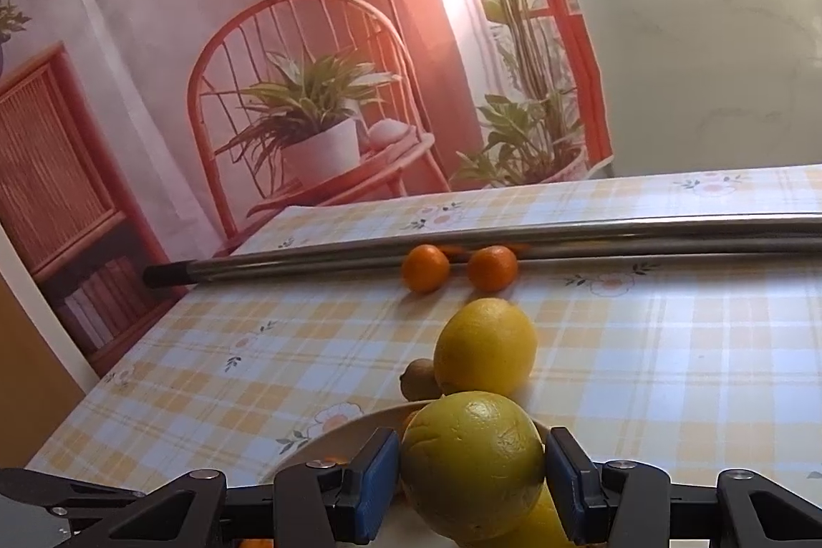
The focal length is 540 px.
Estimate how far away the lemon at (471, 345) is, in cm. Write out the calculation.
Actual span ≈ 5.4 cm
Opposite edges: (436, 343), (535, 349)
Span in the image = √((535 - 436)² + (349 - 343)²) = 99 px
Distance = focal length × actual span / span in the image = 540 × 5.4 / 99 = 29.5 cm
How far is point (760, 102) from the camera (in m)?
1.170
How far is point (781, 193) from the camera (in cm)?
39.6
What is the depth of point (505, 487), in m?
0.125
